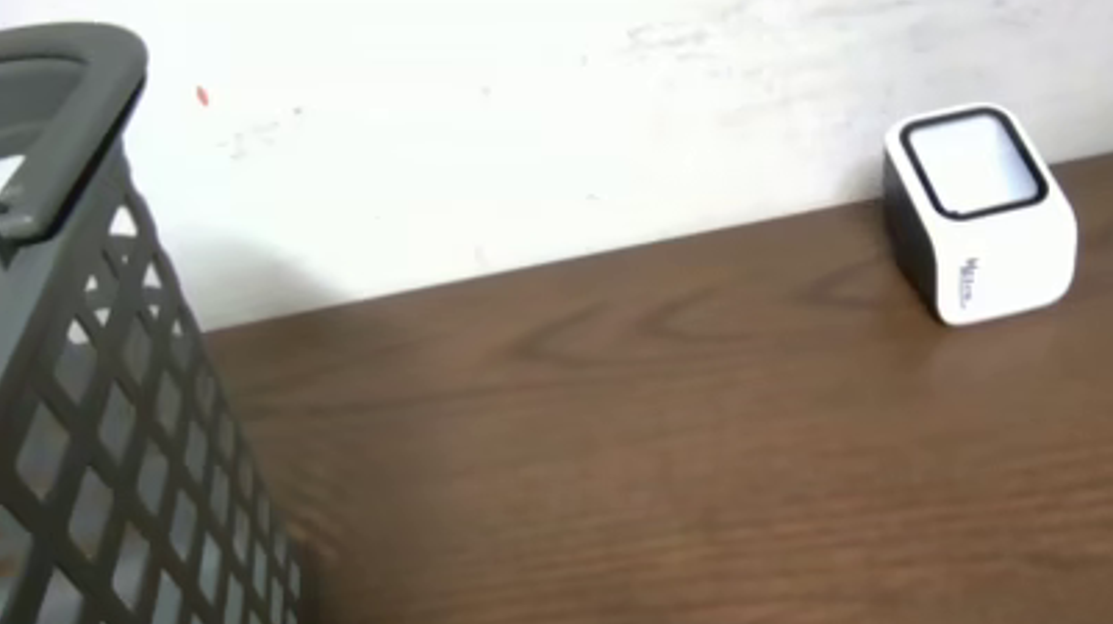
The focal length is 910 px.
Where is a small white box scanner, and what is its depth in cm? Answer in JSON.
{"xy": [978, 214], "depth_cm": 53.2}
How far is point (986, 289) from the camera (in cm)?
54.3
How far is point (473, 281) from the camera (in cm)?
67.2
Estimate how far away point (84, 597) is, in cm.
22.4
